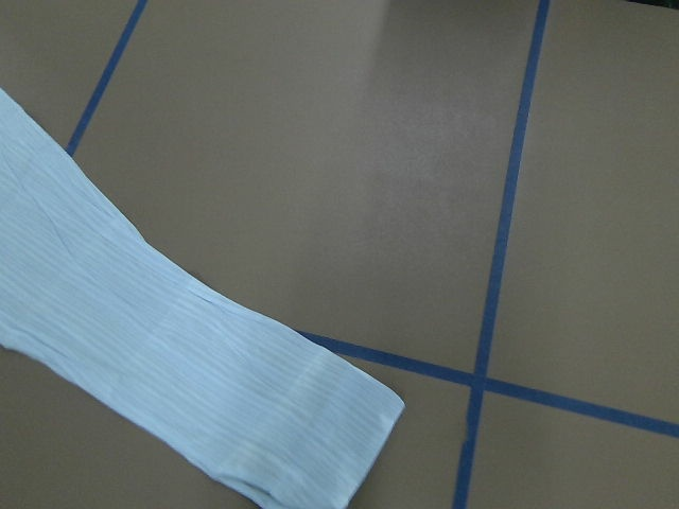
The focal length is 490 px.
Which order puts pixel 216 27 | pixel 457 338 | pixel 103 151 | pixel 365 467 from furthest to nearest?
1. pixel 216 27
2. pixel 103 151
3. pixel 457 338
4. pixel 365 467

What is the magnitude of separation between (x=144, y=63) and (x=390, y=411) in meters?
0.40

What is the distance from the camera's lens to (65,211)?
435 mm

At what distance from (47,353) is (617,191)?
497 millimetres

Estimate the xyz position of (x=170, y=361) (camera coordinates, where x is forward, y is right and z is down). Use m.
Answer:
(0.392, -0.136, 0.086)

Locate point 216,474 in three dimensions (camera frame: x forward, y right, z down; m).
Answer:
(0.362, -0.091, 0.164)

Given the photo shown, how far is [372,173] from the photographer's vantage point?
43.7 cm

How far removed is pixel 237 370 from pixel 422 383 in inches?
5.74

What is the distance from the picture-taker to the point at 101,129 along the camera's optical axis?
461mm

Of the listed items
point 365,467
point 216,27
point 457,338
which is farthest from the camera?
point 216,27

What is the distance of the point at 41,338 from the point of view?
40.0 centimetres

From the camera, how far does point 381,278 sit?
408mm

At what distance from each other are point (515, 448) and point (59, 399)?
13.88 inches

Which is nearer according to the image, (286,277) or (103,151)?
(286,277)

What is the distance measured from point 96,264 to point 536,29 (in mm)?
466

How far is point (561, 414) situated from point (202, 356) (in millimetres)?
281

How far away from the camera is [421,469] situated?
362mm

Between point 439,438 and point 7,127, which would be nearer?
point 439,438

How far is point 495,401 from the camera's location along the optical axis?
37.5 cm

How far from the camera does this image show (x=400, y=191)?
43.1 centimetres

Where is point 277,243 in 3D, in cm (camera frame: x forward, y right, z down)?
(42.0, -5.4, -0.8)

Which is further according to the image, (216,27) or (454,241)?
(216,27)

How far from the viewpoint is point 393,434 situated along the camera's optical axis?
37.1 centimetres
